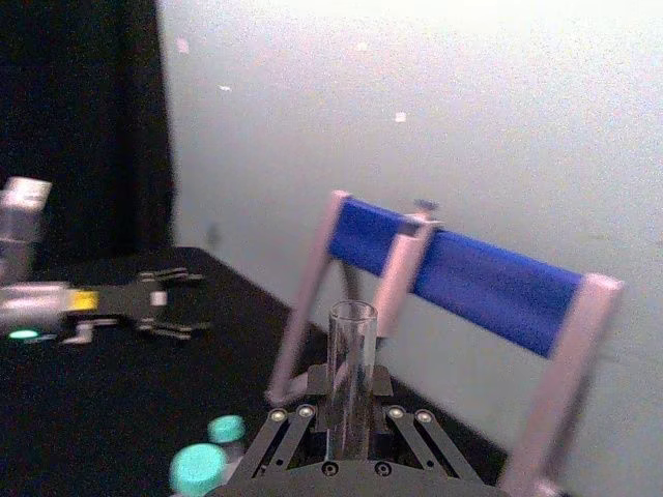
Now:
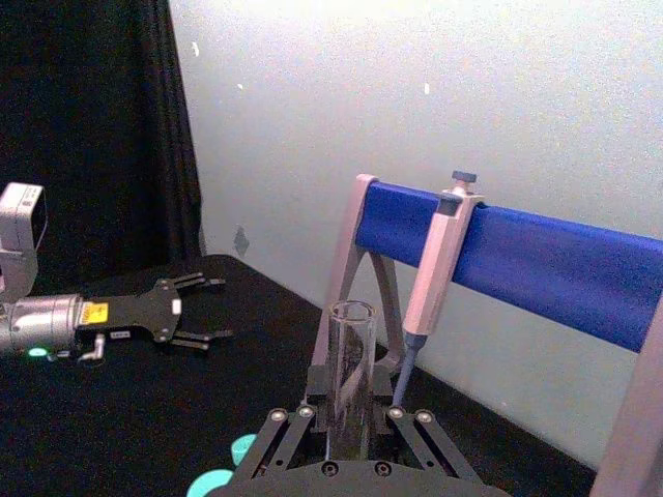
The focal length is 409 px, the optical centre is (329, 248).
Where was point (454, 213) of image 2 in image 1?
[415, 235]
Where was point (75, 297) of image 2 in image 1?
[63, 285]
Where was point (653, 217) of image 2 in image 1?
[574, 248]
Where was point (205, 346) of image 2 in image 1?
[188, 338]
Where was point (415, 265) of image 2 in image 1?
[379, 276]
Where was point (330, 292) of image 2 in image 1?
[301, 292]
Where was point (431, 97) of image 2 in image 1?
[402, 125]
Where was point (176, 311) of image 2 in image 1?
[158, 302]
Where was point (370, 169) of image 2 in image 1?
[343, 182]
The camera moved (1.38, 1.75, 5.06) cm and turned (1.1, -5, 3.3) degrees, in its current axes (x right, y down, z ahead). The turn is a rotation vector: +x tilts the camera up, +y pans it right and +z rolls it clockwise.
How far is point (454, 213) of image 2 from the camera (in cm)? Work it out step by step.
Match in image 1: (415, 235)
Lens distortion: small
Without the rotation = (415, 235) rotated by (-1.1, 5, -3.3) degrees = (452, 237)
Parallax in y = 237 - 213 = 24 px
Pixels from centre = 237 - 248 = -11 px
Depth = (focal length × move down - pixels from centre × move ahead) / parallax = (409 × 1.75 - (-11) × 5.06) / 24 = (715.75 - (-55.66)) / 24 = 771.41 / 24 = 32.1 cm
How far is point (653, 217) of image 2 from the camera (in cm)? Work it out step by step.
Match in image 1: (574, 248)
Lens distortion: small
Without the rotation = (574, 248) rotated by (-1.1, 5, -3.3) degrees = (625, 240)
Parallax in x = 625 - 653 = -28 px
Pixels from centre = 625 - 329 = 296 px
Depth = (focal length × move right - pixels from centre × move ahead) / parallax = (409 × 1.38 - 296 × 5.06) / (-28) = (564.42 - 1497.76) / (-28) = -933.34 / (-28) = 33.3 cm
